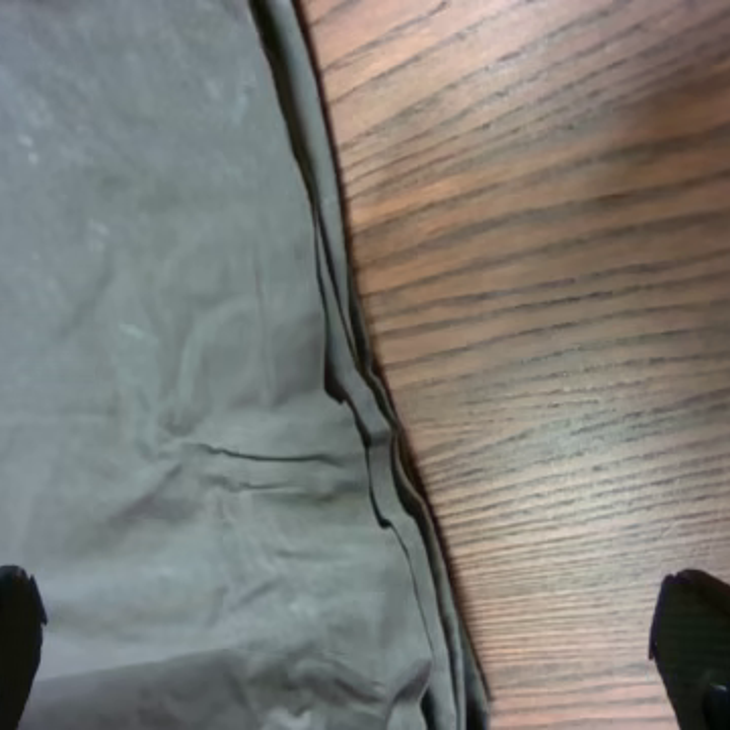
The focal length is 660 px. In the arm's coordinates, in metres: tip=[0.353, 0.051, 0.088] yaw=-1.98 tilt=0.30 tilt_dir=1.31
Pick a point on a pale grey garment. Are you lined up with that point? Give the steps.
Pale grey garment: at (39, 378)
Going straight down, the gripper lands at: (456, 336)
Error right in the image: about -0.147 m
Error up in the image: about -0.039 m
Image right, in the arm's axes = (cos(yaw), sin(yaw)) = (cos(-1.98), sin(-1.98)) = (-0.398, -0.917)
Image up, in the arm's axes = (-sin(yaw), cos(yaw)) = (0.917, -0.398)
Move = error right * image right + error up * image up = -0.147 * (-0.398, -0.917) + (-0.039) * (0.917, -0.398) = (0.023, 0.150) m
Goal = tip + move = (0.353, 0.051) + (0.023, 0.150) = (0.376, 0.201) m
Distance to move = sqrt(0.023^2 + 0.150^2) = 0.152 m
Lined up (within 0.02 m)? 0.152 >= 0.02, so no
